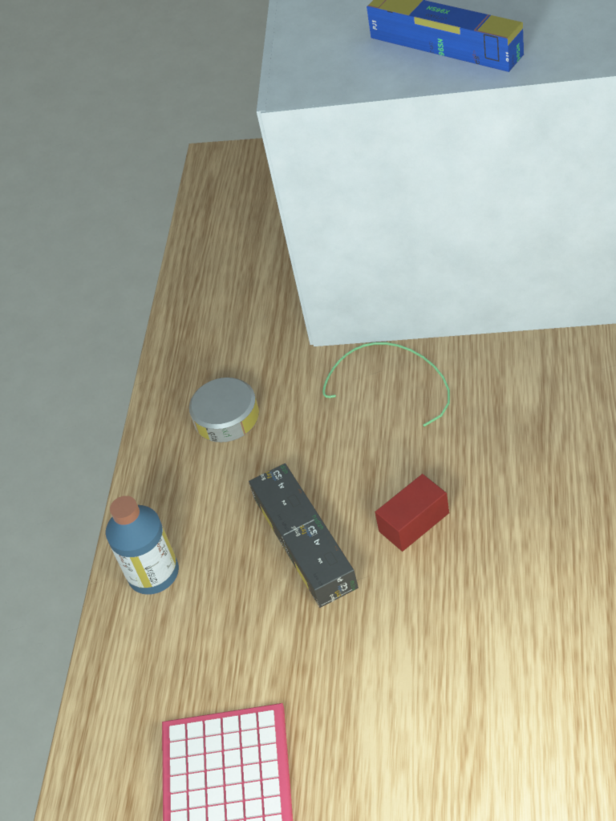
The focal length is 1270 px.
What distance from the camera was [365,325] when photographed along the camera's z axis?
1.649m

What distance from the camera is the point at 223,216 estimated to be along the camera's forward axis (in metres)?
1.883

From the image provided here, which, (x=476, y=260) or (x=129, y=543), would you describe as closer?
(x=129, y=543)

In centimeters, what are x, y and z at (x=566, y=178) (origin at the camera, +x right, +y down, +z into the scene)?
(29.5, -26.5, 144.9)

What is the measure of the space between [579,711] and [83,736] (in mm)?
524

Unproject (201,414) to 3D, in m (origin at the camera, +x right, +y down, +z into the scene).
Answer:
(-0.133, 0.005, 1.590)

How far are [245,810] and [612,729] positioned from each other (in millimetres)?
376

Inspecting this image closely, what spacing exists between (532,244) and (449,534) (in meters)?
0.365

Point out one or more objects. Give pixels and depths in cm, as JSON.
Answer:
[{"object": "can", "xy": [224, 410], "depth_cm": 158.8}]

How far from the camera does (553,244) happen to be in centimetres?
152.6

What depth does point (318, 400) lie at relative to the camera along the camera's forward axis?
1621mm

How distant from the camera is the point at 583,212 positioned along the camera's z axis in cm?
148.6

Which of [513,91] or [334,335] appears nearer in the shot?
[513,91]

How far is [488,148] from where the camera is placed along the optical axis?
1422 millimetres

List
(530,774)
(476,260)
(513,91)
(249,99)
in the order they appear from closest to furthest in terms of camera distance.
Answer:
(530,774) < (513,91) < (476,260) < (249,99)

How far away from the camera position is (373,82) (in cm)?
140.2

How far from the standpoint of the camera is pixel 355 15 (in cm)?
149.3

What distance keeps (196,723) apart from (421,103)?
70.6cm
